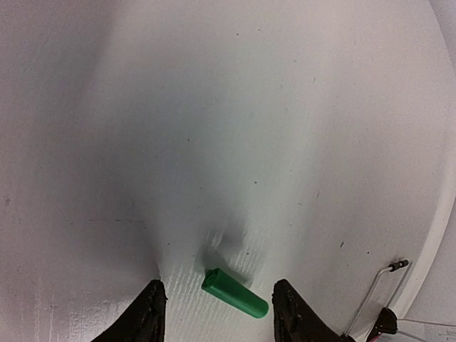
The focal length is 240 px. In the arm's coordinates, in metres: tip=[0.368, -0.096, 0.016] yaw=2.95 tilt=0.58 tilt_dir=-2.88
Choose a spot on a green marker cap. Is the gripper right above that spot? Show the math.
Green marker cap: at (219, 284)
Where the gripper would land: (217, 284)
Error right in the picture ~ 0.000 m
Error up in the picture ~ 0.000 m
Picture right, in the arm's axes = (cos(yaw), sin(yaw)) = (cos(2.95), sin(2.95)) = (-0.982, 0.190)
Picture up, in the arm's axes = (-sin(yaw), cos(yaw)) = (-0.190, -0.982)
Move = error right * picture right + error up * picture up = 0.000 * (-0.982, 0.190) + 0.000 * (-0.190, -0.982) = (0.000, 0.000) m
Goal = tip + move = (0.368, -0.096) + (0.000, 0.000) = (0.368, -0.096) m
Distance to move = sqrt(0.000**2 + 0.000**2) = 0.000 m
Lined up (within 0.02 m)? 0.000 < 0.02, so yes
